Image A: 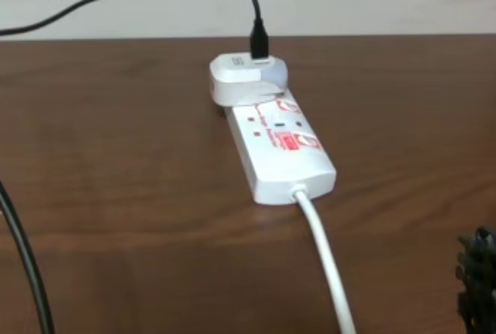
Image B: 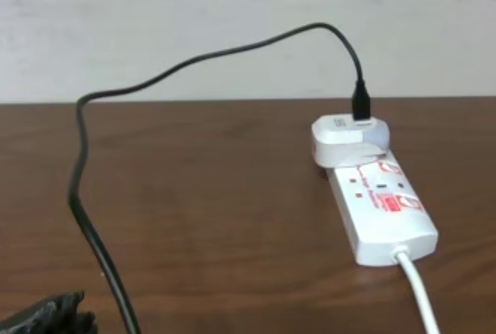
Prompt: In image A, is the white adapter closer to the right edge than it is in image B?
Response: no

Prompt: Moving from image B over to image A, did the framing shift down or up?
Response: down

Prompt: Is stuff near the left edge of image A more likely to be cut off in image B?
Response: no

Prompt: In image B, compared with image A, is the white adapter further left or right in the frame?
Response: right

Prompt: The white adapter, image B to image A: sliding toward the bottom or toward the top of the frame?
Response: toward the top

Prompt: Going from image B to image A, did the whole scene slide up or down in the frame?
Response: up

